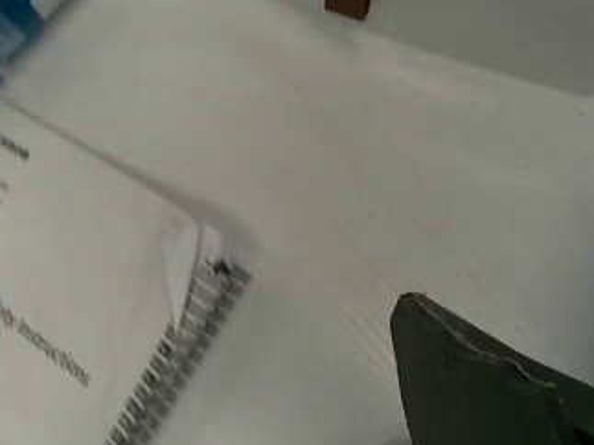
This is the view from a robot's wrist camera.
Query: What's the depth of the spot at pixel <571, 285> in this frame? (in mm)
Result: Around 344 mm
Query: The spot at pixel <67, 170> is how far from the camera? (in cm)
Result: Around 38 cm
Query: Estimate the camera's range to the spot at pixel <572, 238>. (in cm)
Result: Around 35 cm
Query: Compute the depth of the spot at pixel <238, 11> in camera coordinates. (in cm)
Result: Around 40 cm
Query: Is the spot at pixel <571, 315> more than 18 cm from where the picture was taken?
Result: Yes
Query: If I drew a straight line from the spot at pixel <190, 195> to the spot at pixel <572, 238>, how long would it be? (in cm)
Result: Around 19 cm
